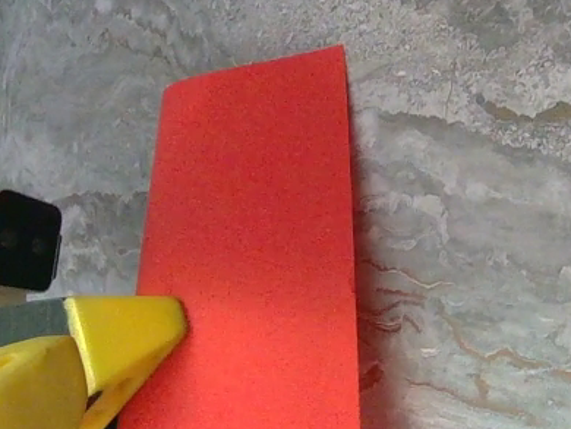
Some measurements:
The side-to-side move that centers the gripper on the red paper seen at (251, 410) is 31 millimeters to the left.
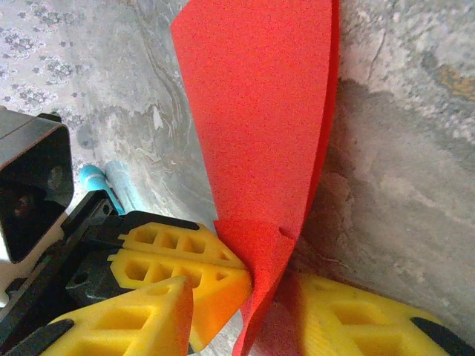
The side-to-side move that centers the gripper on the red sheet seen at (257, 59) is 6 millimeters to the right.
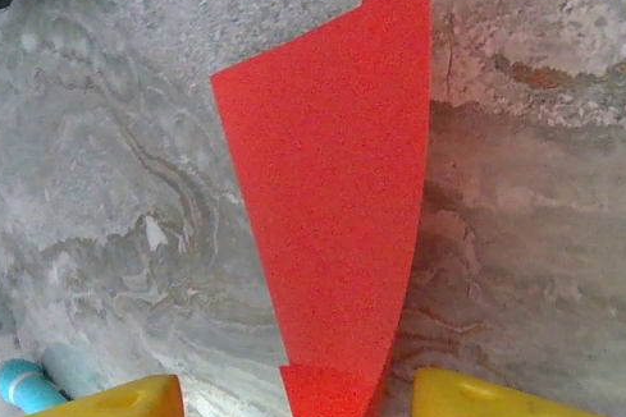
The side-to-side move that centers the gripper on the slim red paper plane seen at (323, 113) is 8 millimeters to the right.
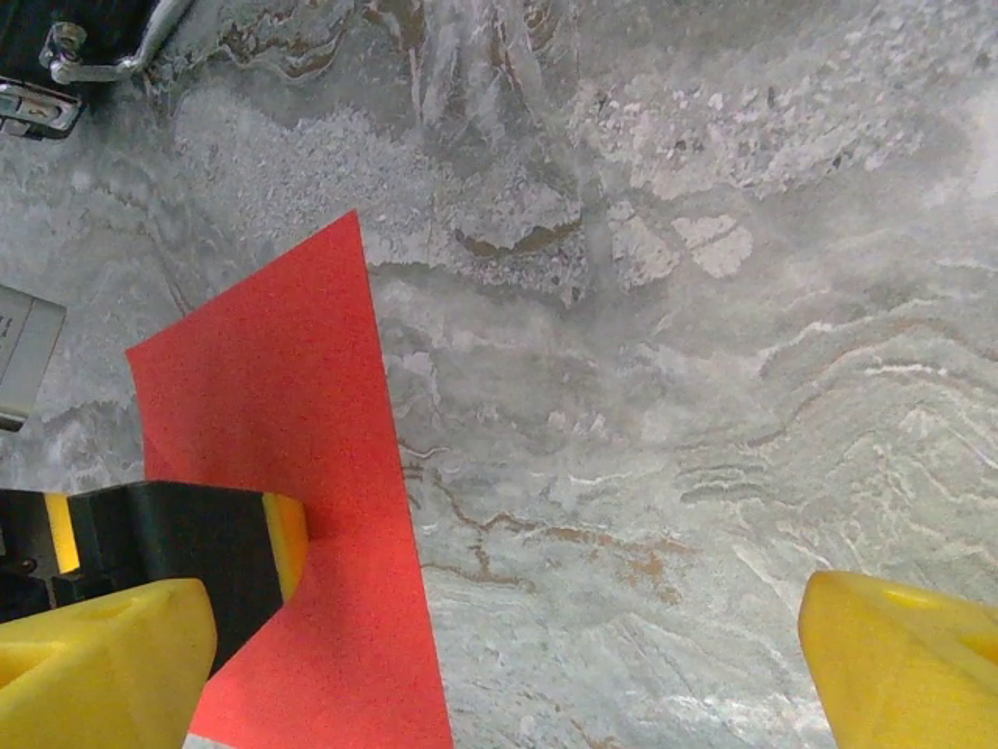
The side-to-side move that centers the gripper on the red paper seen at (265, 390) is 93 millimeters to the left.
